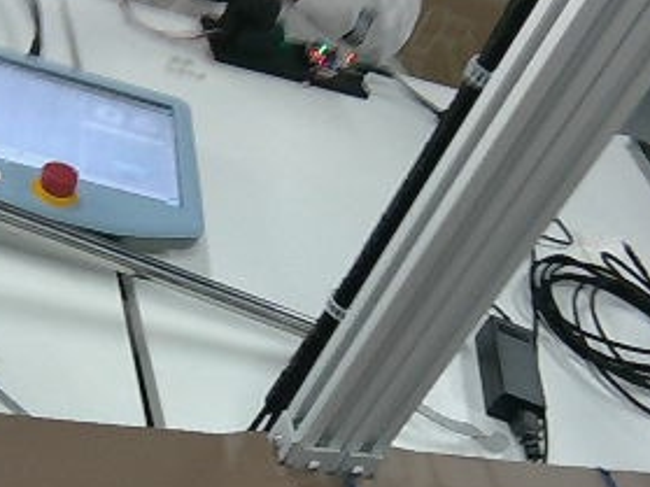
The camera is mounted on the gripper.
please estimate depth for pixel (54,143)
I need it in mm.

883

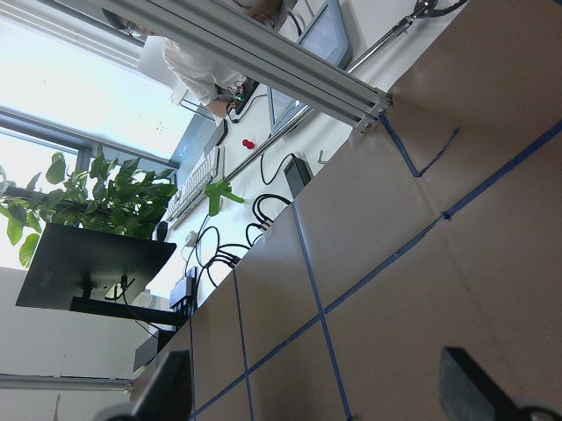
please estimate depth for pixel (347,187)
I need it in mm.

660

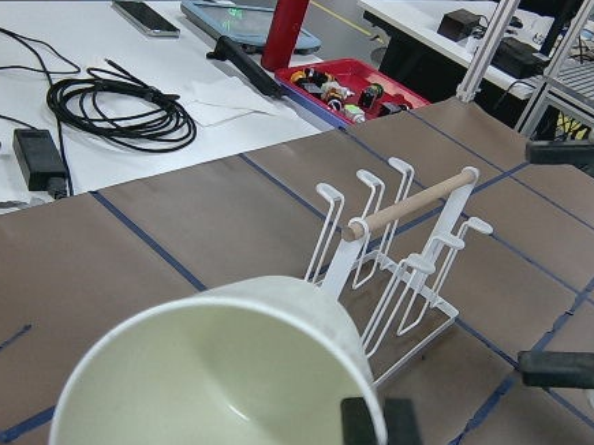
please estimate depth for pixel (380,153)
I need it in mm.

1060

